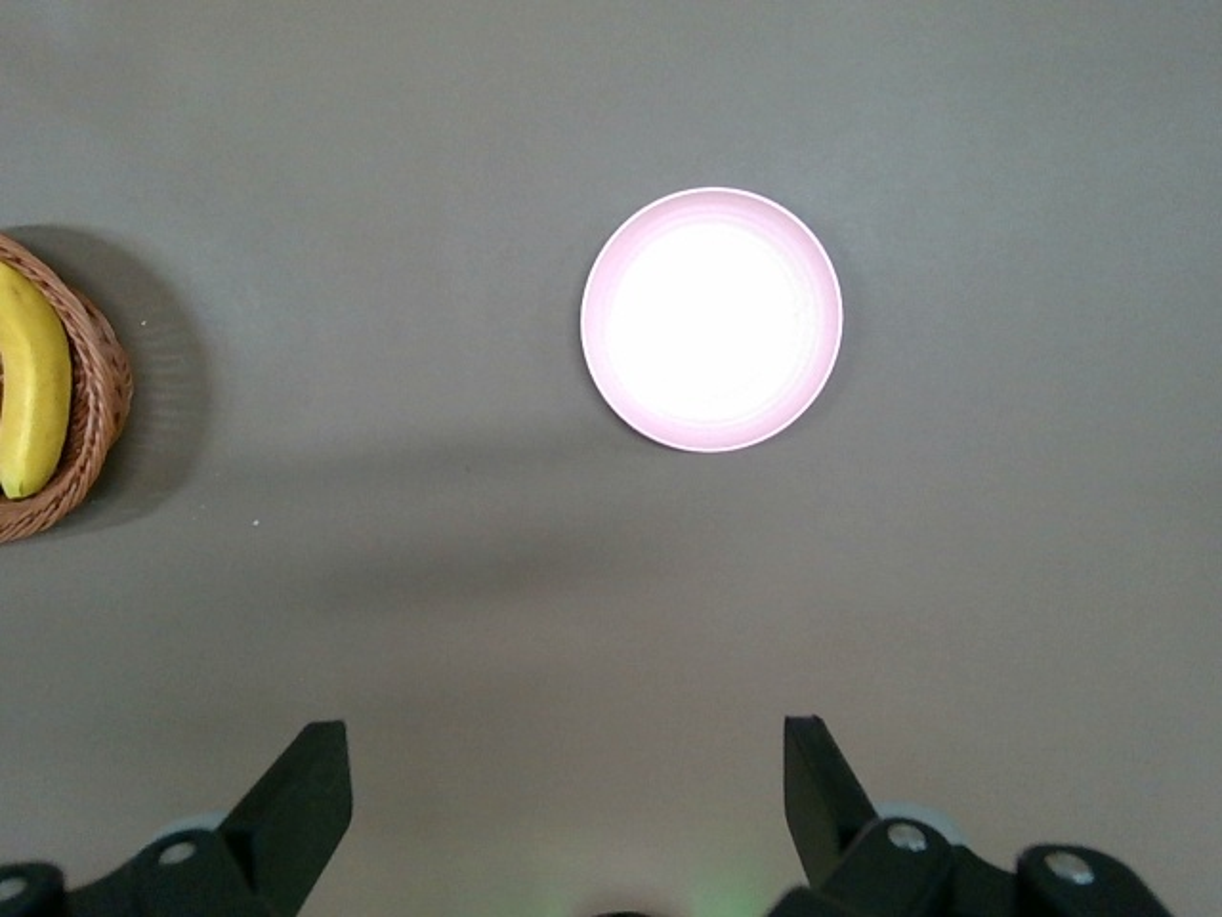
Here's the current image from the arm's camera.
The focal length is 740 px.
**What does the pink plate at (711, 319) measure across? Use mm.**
roughly 197 millimetres

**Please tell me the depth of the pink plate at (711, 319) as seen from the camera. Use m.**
roughly 0.570 metres

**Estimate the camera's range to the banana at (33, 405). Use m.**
roughly 0.558 metres

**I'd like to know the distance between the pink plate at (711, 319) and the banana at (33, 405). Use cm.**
roughly 52.2 centimetres

